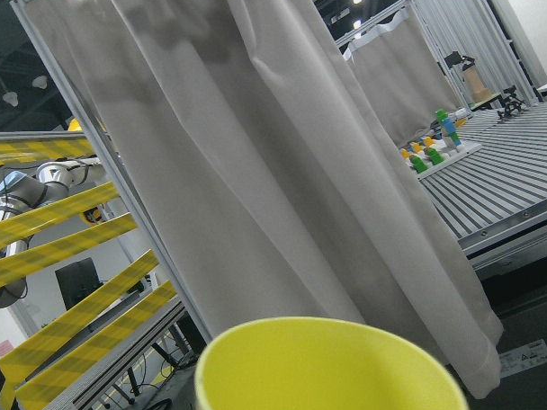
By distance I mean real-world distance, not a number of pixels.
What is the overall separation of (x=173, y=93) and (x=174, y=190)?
0.702 feet

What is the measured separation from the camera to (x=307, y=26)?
0.796m

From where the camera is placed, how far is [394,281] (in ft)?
2.703

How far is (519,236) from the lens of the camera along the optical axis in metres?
0.771

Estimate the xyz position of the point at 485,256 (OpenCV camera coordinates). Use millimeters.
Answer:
(404, 99, 791)

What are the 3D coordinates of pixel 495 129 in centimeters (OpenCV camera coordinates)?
(92.4, -31.7, 172.6)

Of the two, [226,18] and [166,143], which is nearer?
[226,18]

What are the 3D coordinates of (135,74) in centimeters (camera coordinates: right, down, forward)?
(-30.0, -28.5, 91.2)

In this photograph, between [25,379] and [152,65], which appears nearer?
[152,65]

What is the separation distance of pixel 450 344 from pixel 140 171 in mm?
693

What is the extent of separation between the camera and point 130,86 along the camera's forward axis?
90.6cm

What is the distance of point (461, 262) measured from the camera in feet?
2.611

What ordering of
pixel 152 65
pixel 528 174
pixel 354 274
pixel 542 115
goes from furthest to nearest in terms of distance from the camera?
pixel 542 115 → pixel 528 174 → pixel 354 274 → pixel 152 65

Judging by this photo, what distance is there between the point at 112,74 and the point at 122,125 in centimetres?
11.4

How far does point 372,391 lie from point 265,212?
62.4 cm

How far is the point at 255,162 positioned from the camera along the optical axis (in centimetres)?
79.5

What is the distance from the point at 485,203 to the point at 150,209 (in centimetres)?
73.4

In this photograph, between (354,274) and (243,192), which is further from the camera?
(354,274)

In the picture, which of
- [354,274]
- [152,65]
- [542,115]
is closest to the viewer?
[152,65]

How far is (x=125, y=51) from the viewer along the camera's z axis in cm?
90.9

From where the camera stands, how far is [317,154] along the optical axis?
76.2cm

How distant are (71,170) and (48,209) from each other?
1.327 ft

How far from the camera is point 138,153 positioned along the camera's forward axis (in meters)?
0.891
